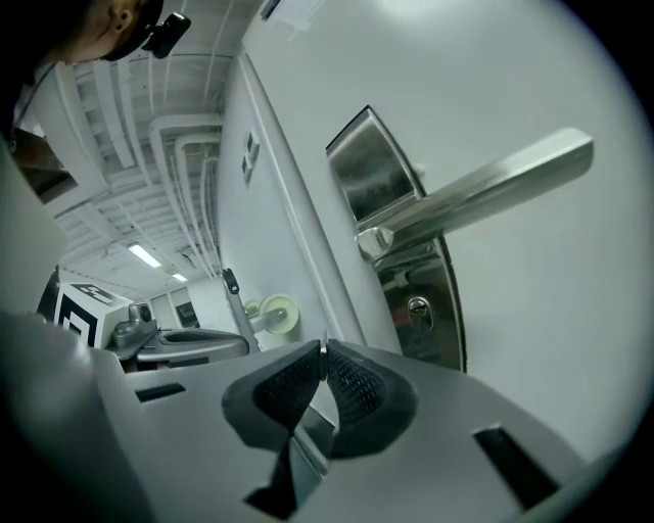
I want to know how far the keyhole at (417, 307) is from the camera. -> about 13.6 centimetres
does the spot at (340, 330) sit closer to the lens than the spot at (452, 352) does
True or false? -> false
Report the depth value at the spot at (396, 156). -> about 11.0 centimetres
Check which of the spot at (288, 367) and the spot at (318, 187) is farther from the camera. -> the spot at (318, 187)
